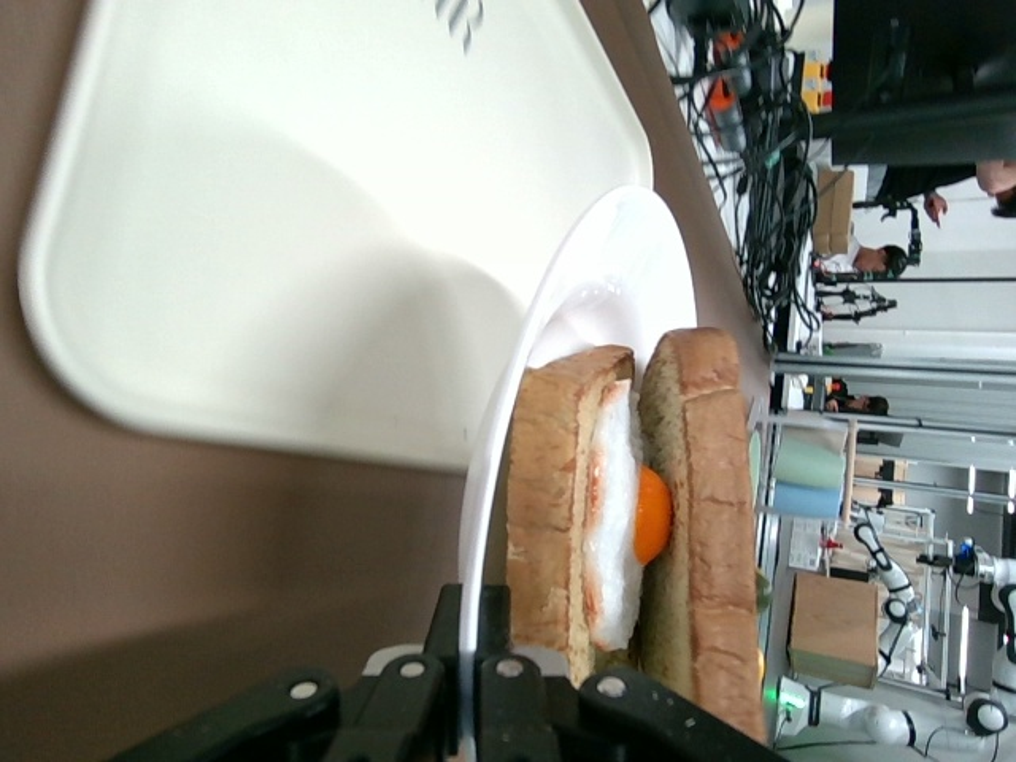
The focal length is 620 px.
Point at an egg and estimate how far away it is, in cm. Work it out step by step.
Pixel: (629, 499)
Edges: (618, 648), (635, 415)
Size in the image = √((635 − 618)² + (648 − 415)²) = 234 px
Real size ≈ 7.1 cm
Distance from the camera = focal length × real size / size in the image = 620 × 7.1 / 234 = 18.8 cm
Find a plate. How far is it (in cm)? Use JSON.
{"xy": [615, 286], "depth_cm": 24.0}
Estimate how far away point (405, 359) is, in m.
0.24
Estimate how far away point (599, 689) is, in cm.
10.8
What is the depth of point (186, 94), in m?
0.16
